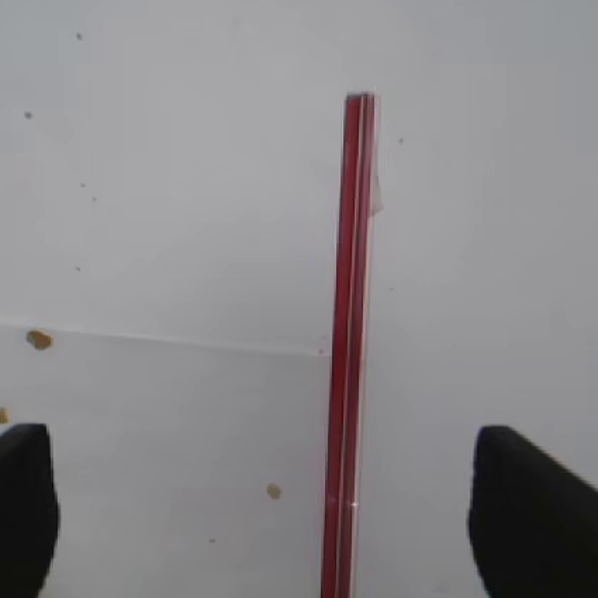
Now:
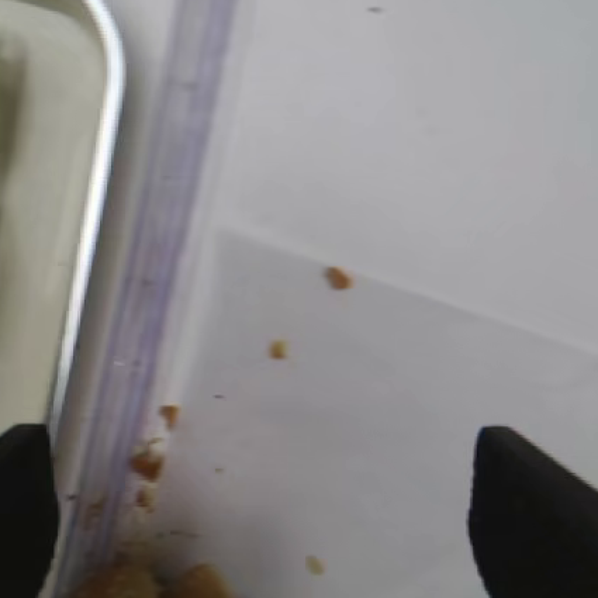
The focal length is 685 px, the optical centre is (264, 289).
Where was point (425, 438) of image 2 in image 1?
[150, 465]
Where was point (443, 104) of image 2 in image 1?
[92, 178]
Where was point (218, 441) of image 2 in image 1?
out of view
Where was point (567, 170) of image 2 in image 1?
[206, 209]
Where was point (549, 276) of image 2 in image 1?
[216, 298]
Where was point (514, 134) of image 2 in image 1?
[155, 189]
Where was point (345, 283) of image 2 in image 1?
[48, 342]
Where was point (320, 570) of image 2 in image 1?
out of view
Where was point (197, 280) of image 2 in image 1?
out of view
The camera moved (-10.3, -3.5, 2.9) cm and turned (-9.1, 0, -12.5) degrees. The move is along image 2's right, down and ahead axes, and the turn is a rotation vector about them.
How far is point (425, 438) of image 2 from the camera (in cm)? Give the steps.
Same point in image 1: (150, 465)
Lens distortion: small
Corrected for the turn = (150, 465) rotated by (9.1, 0, 12.5) degrees = (130, 326)
Disparity in x = 130 − 425 = -295 px
Pixels from centre = 130 − 264 = -134 px
Depth = (focal length × move right − pixels from centre × move ahead) ÷ disparity = (685 × (-10.3) − (-134) × 2.9) ÷ (-295) = (-7055.5 − (-388.6)) ÷ (-295) = -6666.9 ÷ (-295) = 22.6 cm
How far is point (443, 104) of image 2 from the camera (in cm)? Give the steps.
Same point in image 1: (92, 178)
Lens distortion: small
Corrected for the turn = (92, 178) rotated by (9.1, 0, 12.5) degrees = (126, 26)
Disparity in x = 126 − 443 = -317 px
Pixels from centre = 126 − 264 = -138 px
Depth = (focal length × move right − pixels from centre × move ahead) ÷ disparity = (685 × (-10.3) − (-138) × 2.9) ÷ (-317) = (-7055.5 − (-400.2)) ÷ (-317) = -6655.3 ÷ (-317) = 21.0 cm
